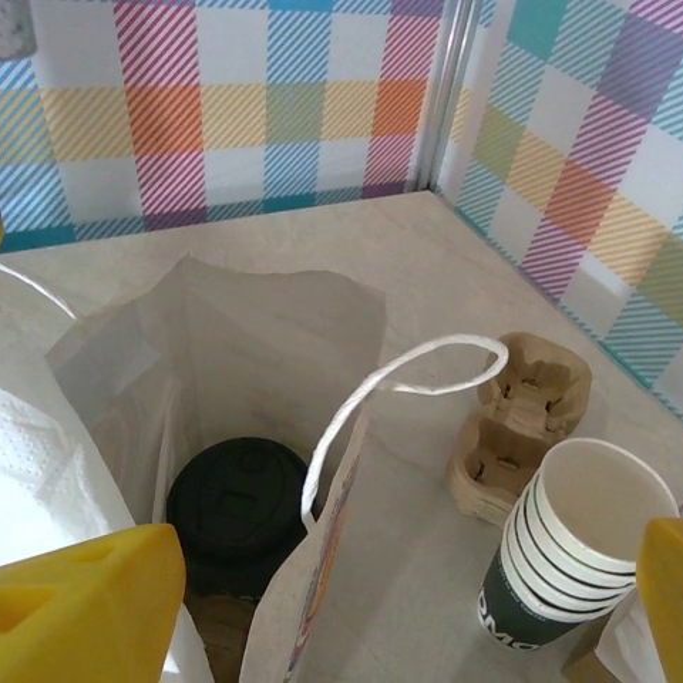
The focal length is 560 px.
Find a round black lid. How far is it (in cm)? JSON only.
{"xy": [235, 497], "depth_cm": 33.2}
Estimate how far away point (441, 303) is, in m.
0.730
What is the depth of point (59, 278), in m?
0.633
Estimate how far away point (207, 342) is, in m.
0.333
